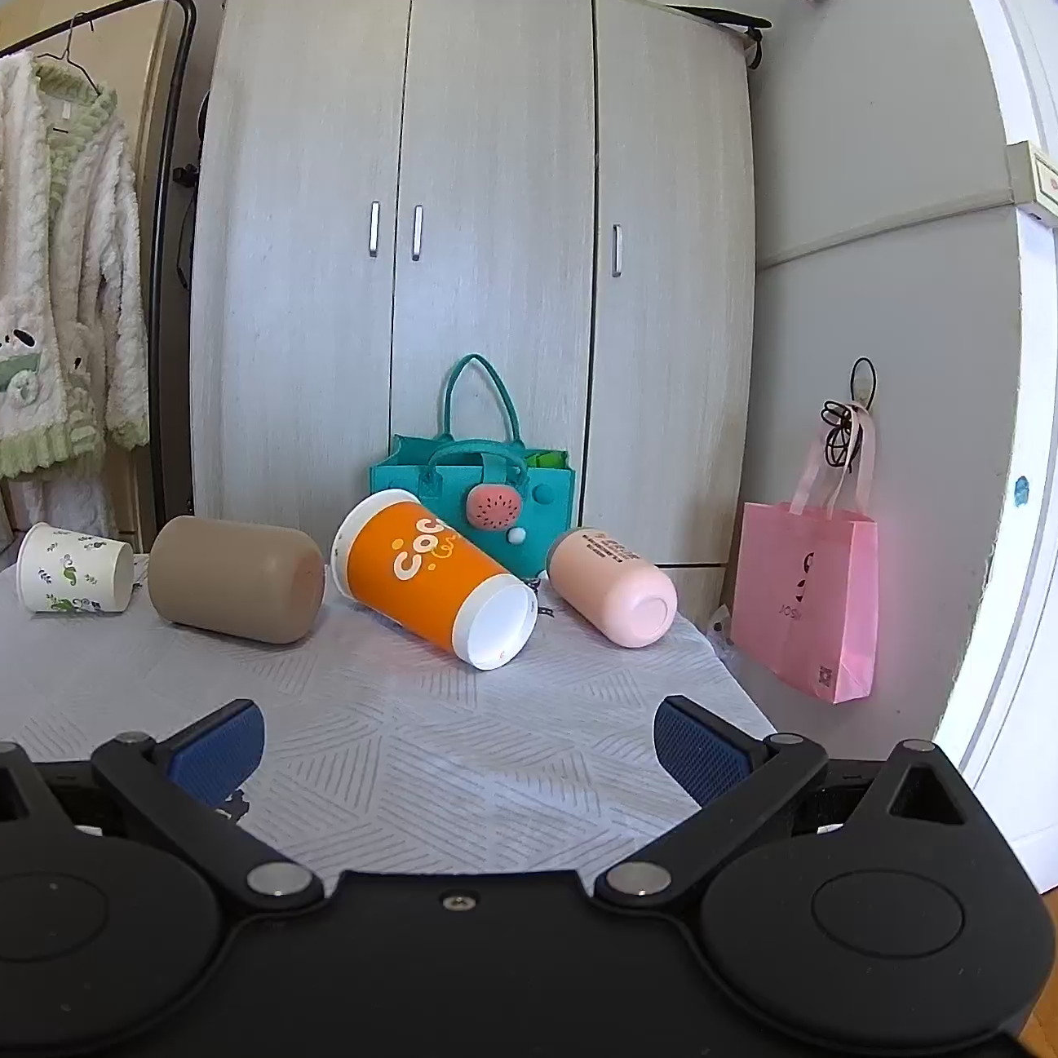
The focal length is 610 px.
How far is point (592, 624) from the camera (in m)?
0.426
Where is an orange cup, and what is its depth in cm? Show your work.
Location: (438, 582)
Edges: (400, 627), (467, 540)
Size in pixels = sqrt((467 - 400)^2 + (627 - 540)^2) = 110 px
Physical size ≈ 7.1 cm
Depth = focal length * physical size / size in pixels = 610 * 7.1 / 110 = 39.4 cm
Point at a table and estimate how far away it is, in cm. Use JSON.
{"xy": [367, 765], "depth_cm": 27.4}
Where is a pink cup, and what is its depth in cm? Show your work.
Location: (613, 586)
Edges: (589, 621), (634, 552)
Size in pixels = sqrt((634 - 589)^2 + (621 - 552)^2) = 82 px
Physical size ≈ 5.8 cm
Depth = focal length * physical size / size in pixels = 610 * 5.8 / 82 = 43.1 cm
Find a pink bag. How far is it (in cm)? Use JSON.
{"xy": [804, 597], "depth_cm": 81.1}
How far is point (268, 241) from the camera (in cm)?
88.6
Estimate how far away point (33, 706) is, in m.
0.278
